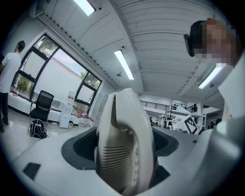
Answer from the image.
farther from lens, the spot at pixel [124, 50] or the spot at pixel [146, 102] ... spot at pixel [146, 102]
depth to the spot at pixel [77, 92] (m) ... 2.09
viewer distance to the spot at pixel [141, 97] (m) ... 7.61
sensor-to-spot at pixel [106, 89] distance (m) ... 3.15
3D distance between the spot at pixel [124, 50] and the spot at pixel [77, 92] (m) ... 2.43
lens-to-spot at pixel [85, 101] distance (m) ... 2.52
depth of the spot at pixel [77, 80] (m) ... 2.06
